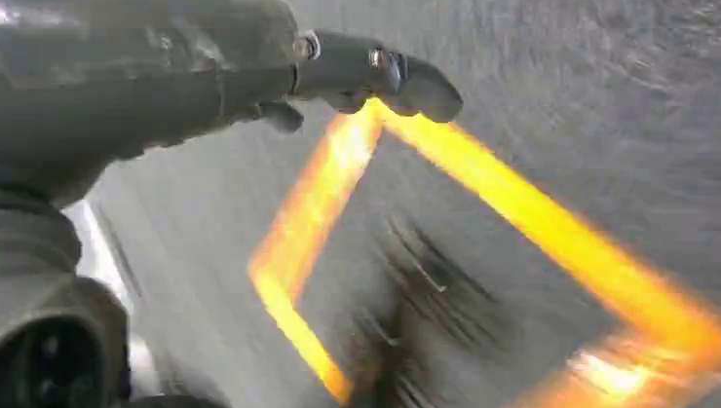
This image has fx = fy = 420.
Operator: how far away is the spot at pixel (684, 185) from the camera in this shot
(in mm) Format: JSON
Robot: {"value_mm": 300}
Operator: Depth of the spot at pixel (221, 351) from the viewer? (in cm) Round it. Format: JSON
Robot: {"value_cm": 71}
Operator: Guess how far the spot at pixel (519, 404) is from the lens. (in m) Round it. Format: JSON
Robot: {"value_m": 0.38}
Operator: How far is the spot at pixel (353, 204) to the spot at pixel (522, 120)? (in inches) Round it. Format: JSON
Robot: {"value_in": 8}
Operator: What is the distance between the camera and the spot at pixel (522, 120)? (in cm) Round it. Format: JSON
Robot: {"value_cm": 38}
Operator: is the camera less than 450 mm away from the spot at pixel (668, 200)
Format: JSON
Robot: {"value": true}
